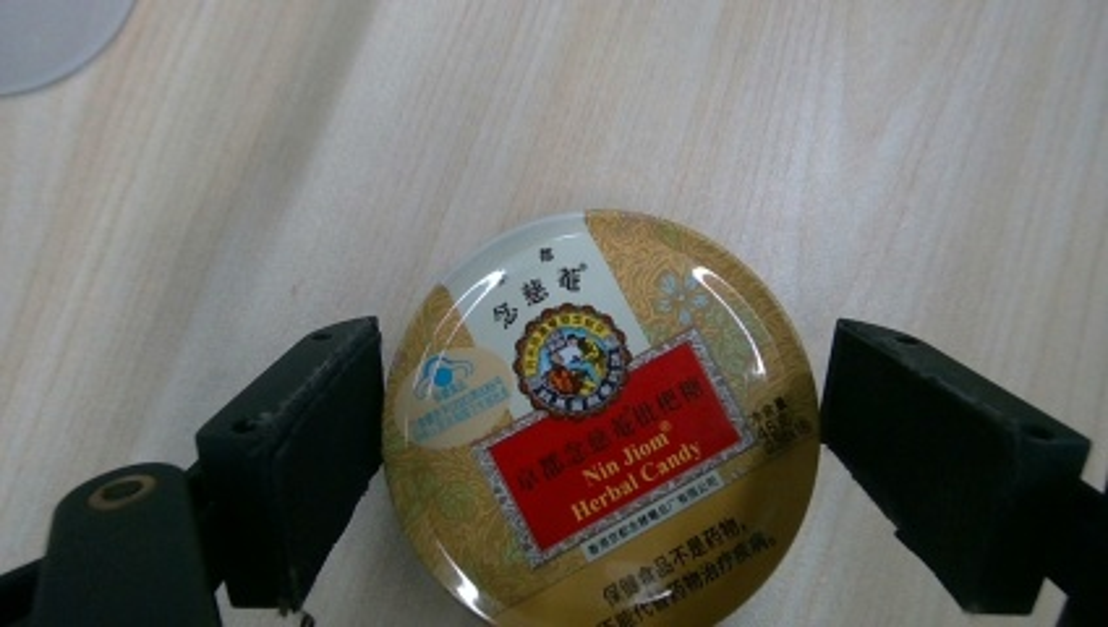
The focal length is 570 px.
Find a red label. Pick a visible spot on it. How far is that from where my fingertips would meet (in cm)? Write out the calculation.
Where the fingertips would meet: at (602, 351), depth ≈ 11.4 cm
Red label: at (578, 468), depth ≈ 8.9 cm
Ahead = object depth - fingertip depth = 8.9 - 11.4 = -2.5 cm
Right of the fingertips ≈ -0.6 cm
Down from the fingertips ≈ 1.7 cm
Distance = √(ahead² + right² + down²) = √((-2.5)² + (-0.6)² + 1.7²) = 3.1 cm
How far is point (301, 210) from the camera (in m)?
0.12
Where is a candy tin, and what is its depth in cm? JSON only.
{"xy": [602, 414], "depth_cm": 9.0}
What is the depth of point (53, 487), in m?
0.11
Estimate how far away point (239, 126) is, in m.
0.12
